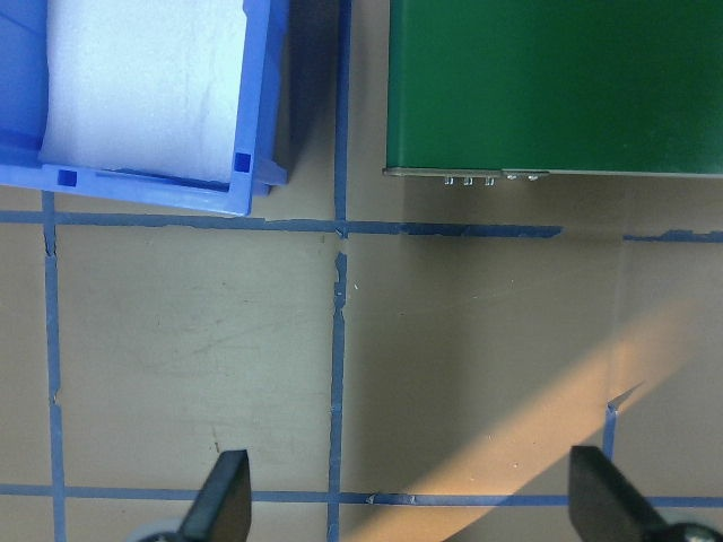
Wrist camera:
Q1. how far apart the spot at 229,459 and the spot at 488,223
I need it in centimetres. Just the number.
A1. 34.3

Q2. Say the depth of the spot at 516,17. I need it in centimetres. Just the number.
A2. 34.9

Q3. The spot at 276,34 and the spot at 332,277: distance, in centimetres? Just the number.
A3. 19.0

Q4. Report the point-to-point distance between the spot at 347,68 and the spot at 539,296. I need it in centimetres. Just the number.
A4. 24.8

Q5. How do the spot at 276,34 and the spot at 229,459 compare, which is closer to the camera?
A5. spot at 229,459

